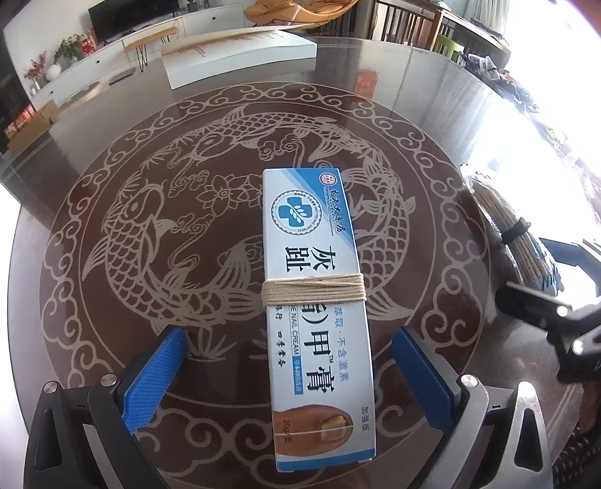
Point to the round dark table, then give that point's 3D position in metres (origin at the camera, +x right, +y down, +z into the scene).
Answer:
(134,149), at (-0.154, -0.091, 0.174)

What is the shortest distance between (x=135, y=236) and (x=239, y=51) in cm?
27.0

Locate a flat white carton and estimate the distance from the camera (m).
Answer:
[238, 57], 0.237 m

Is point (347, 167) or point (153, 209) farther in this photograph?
point (347, 167)

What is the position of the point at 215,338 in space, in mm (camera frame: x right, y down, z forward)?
(-43, 48, 112)

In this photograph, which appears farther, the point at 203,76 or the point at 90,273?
the point at 203,76

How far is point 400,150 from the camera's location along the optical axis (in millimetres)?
186

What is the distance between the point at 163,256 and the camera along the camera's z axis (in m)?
0.130

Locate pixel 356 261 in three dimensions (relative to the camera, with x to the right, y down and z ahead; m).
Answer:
(0.025, 0.007, 0.104)

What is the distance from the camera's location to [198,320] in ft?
0.378

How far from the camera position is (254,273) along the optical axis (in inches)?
5.09

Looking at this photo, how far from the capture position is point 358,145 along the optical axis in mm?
183

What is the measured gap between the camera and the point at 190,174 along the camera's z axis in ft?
0.525

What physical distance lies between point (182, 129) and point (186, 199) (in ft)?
0.292

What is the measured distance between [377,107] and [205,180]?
0.620ft

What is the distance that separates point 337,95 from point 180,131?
0.535 ft

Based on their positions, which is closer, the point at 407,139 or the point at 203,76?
the point at 407,139

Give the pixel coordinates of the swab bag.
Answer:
(509, 236)

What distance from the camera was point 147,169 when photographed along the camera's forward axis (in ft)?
0.532

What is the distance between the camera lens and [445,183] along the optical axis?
0.174 meters

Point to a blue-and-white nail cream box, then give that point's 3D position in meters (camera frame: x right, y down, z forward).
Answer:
(320, 363), at (0.008, 0.045, 0.084)
